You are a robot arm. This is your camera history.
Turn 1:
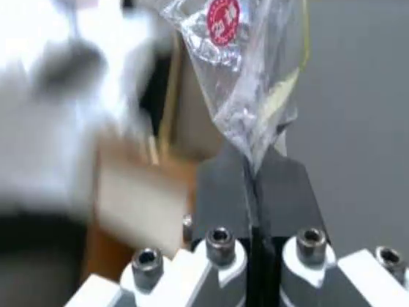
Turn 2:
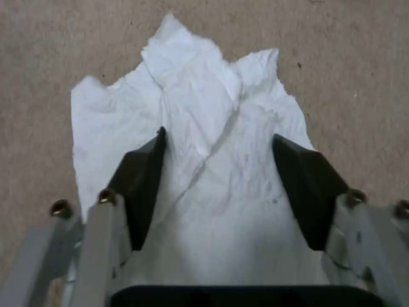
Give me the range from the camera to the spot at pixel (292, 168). 10.4 cm, roughly.
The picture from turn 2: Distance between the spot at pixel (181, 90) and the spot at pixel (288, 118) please Looks like 6.9 cm.
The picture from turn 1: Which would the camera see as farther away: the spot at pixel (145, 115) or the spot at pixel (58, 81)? the spot at pixel (145, 115)
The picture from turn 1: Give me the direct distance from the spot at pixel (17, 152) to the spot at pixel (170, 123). Estimated: 43.5 cm.
